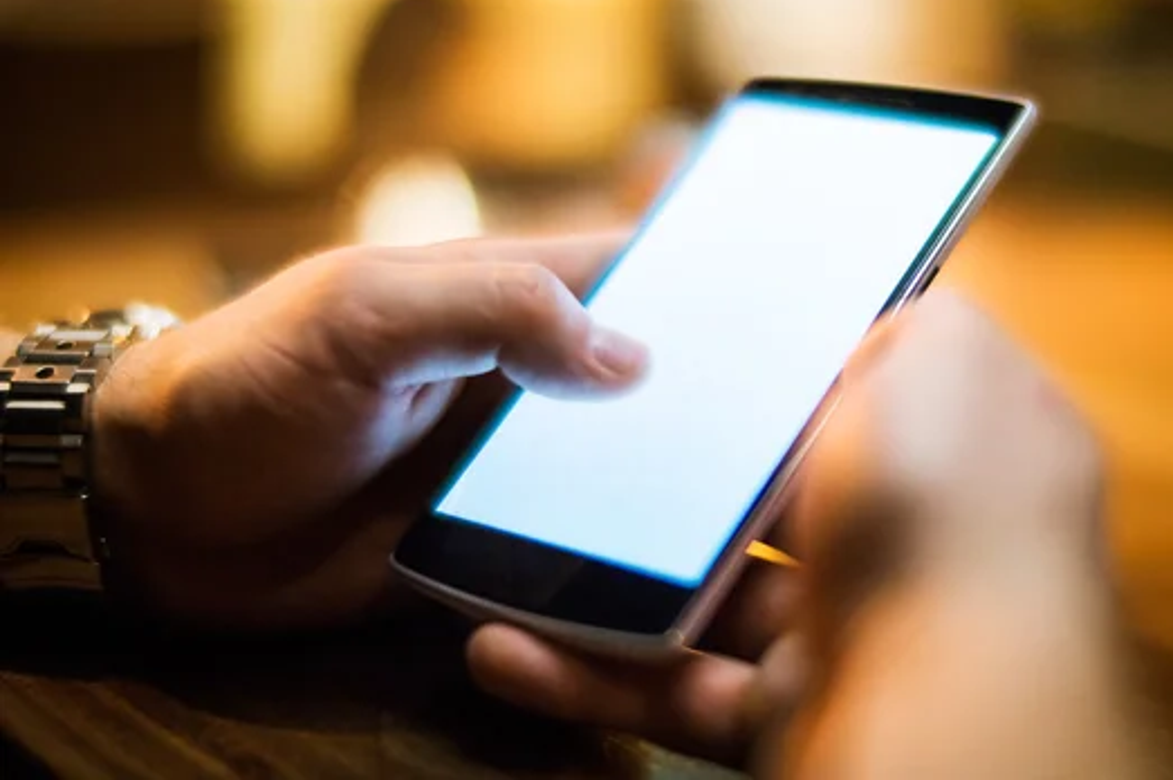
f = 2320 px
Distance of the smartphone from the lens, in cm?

It's 44.7cm away.

